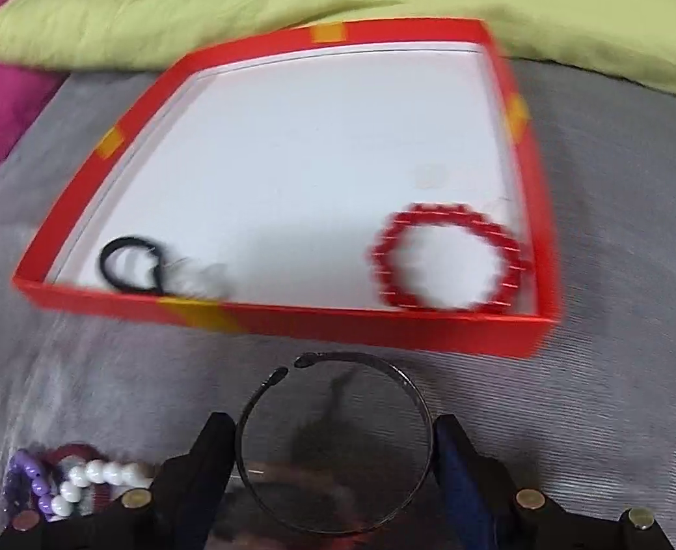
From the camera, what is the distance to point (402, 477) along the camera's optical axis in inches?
4.69

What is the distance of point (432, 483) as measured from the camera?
0.116m

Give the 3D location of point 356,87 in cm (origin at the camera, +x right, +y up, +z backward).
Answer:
(1.3, 13.1, -25.7)

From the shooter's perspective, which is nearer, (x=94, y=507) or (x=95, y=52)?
(x=94, y=507)

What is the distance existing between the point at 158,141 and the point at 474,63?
24.5 cm

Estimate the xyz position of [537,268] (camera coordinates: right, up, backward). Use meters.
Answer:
(0.078, 0.004, -0.143)

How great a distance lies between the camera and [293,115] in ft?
0.816

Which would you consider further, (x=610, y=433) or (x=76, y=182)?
(x=76, y=182)

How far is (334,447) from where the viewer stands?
0.129 meters

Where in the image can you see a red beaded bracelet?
(449,258)

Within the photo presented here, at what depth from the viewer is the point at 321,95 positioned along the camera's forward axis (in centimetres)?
25.8

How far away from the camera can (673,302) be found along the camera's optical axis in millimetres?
138

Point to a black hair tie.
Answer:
[133,264]

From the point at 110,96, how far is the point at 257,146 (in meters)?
0.278

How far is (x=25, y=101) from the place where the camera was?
0.386 metres

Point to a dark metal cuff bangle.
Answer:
[333, 447]

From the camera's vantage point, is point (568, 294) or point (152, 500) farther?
point (568, 294)

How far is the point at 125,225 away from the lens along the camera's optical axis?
21.4cm

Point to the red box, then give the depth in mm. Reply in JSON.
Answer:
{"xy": [530, 336], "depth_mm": 121}

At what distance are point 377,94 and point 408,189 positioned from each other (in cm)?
9.8
